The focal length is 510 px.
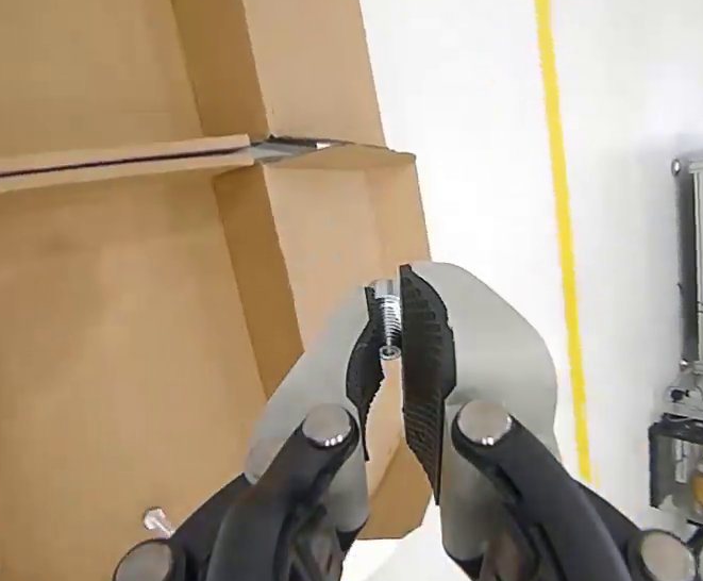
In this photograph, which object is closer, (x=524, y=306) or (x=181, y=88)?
(x=181, y=88)

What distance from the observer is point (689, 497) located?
8.144 ft

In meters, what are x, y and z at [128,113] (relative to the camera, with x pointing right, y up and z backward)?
(-0.155, 0.122, -0.383)

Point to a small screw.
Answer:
(386, 327)

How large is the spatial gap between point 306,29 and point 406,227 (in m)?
0.225

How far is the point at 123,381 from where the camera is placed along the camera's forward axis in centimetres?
39.0

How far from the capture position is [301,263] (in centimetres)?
41.0

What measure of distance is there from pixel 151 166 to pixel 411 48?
1.277m

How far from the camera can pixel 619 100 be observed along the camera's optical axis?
213.1cm

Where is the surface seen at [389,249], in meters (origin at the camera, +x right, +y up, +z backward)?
(0.037, 0.044, -0.579)

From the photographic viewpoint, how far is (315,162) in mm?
423

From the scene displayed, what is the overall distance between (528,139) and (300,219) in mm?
1562

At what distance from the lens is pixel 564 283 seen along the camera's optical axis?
6.332 ft

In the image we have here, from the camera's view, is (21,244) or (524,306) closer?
(21,244)

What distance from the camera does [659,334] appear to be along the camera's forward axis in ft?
8.159

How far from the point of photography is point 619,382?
2.248 metres

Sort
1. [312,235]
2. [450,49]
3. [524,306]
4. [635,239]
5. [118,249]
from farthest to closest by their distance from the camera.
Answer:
[635,239] → [524,306] → [450,49] → [312,235] → [118,249]

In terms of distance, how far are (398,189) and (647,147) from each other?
229.4cm
